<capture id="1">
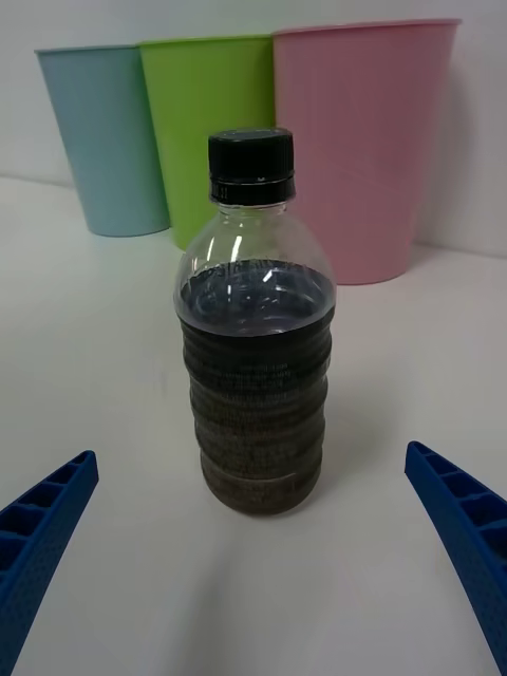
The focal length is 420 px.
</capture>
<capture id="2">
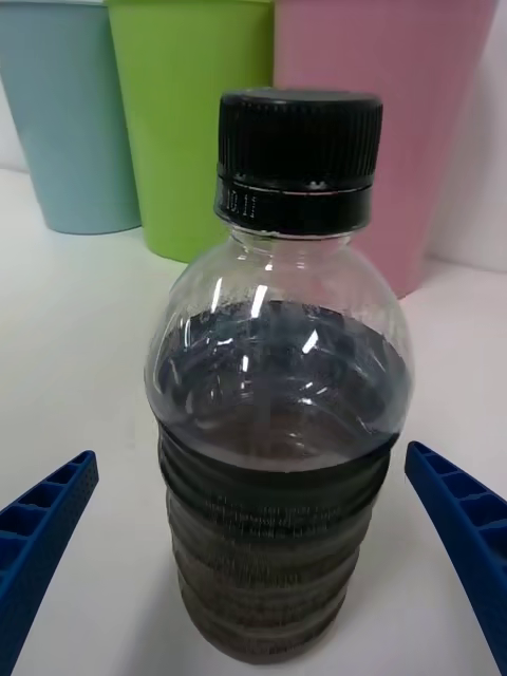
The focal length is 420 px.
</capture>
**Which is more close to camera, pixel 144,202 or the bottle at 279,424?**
the bottle at 279,424

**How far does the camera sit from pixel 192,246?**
0.436 metres

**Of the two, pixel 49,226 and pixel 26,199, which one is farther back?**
pixel 26,199

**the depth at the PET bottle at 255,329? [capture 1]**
0.154 metres

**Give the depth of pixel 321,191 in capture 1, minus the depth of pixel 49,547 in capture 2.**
0.290 metres

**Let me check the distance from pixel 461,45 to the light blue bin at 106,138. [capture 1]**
0.405 metres

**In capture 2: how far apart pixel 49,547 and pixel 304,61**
0.324 metres

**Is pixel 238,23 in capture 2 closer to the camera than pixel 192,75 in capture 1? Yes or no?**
yes

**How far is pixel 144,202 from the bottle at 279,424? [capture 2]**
0.406 metres

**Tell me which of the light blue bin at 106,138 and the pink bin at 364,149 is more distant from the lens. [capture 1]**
the light blue bin

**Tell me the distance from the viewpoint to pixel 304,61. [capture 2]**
0.290 metres

